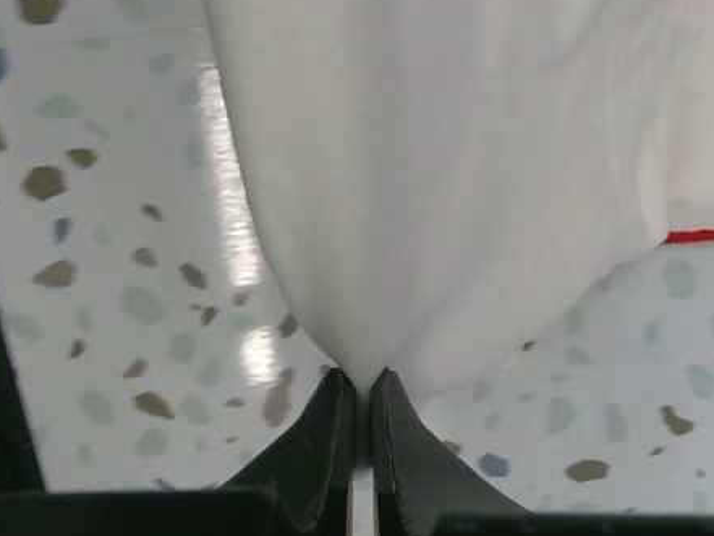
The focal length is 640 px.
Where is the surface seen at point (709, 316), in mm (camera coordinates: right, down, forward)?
(158, 22, 280)

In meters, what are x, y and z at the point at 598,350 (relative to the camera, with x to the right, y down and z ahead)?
(0.110, 0.038, 0.286)

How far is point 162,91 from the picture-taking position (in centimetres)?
26.8

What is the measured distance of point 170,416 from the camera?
0.988 ft

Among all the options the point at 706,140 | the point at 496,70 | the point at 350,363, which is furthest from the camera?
the point at 706,140

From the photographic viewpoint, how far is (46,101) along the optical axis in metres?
0.270

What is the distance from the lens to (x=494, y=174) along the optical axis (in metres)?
0.237

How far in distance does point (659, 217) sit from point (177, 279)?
0.683ft

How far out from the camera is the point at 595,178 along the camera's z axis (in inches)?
9.94

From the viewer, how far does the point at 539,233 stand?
0.251 meters

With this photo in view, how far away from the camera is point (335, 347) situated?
158 millimetres

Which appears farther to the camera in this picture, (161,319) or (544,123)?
(161,319)

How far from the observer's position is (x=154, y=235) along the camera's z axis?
0.924 ft

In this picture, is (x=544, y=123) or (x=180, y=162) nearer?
(x=544, y=123)

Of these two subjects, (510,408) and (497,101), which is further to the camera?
(510,408)

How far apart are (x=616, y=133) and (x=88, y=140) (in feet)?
0.709

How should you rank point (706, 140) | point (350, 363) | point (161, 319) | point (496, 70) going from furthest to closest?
1. point (161, 319)
2. point (706, 140)
3. point (496, 70)
4. point (350, 363)

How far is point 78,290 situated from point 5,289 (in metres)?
0.034

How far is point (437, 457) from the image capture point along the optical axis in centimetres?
9.2

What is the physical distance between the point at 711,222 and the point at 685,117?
45mm

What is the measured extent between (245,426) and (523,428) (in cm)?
13.2

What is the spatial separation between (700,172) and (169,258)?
22.7cm

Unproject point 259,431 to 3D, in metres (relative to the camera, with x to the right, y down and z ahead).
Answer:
(-0.046, 0.078, 0.301)
